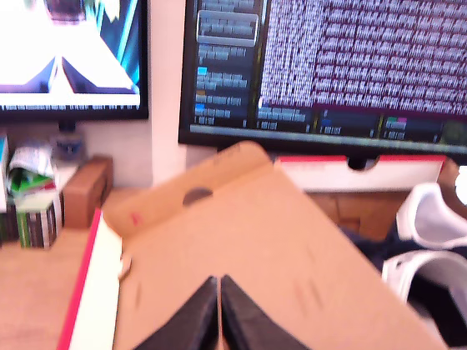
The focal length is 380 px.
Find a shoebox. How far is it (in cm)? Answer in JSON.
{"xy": [87, 187], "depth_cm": 49.5}
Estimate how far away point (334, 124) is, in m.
0.467
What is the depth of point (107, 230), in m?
0.427
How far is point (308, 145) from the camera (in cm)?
47.5
